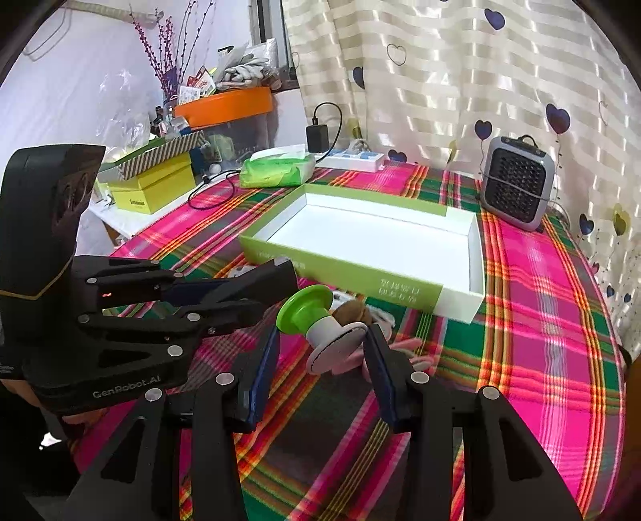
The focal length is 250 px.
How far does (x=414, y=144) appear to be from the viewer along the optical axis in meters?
0.484

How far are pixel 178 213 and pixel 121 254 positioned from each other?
140mm

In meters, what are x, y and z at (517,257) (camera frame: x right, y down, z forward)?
(0.254, -0.014, 0.241)

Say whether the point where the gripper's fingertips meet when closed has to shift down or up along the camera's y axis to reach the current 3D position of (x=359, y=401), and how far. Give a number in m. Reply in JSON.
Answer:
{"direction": "down", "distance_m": 0.053}

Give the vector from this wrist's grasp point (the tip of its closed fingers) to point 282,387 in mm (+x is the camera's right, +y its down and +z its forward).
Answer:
(-27, 47, 31)

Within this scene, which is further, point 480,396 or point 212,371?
point 212,371

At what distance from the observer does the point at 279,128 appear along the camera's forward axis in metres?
0.649

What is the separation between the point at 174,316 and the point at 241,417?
74 mm

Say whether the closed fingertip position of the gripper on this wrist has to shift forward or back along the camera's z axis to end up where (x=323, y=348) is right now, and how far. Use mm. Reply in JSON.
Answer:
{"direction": "back", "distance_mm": 30}

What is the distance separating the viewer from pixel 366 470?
0.110 meters

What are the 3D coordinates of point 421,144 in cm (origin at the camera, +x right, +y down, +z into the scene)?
(23.3, -28.2, 47.6)

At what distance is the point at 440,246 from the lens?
265 millimetres

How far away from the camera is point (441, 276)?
22.9 cm

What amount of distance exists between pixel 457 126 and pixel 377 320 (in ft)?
1.549

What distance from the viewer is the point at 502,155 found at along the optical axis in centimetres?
26.3

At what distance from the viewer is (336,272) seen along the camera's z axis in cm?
21.4

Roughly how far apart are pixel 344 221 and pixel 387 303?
0.147 meters

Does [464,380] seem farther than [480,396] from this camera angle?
Yes

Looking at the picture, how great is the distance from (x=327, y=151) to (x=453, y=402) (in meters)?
0.574

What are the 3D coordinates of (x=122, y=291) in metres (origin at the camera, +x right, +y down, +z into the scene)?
(-0.125, 0.014, 0.119)

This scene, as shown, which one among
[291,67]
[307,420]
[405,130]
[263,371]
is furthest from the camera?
[291,67]

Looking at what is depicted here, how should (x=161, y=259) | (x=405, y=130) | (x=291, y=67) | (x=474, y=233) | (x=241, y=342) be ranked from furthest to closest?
(x=291, y=67) > (x=405, y=130) > (x=161, y=259) > (x=474, y=233) > (x=241, y=342)

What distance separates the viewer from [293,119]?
612 millimetres

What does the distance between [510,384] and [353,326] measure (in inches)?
5.94

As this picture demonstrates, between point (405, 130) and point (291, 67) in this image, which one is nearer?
point (405, 130)

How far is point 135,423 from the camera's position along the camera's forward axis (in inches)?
1.87

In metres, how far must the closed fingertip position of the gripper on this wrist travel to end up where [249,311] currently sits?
0.047
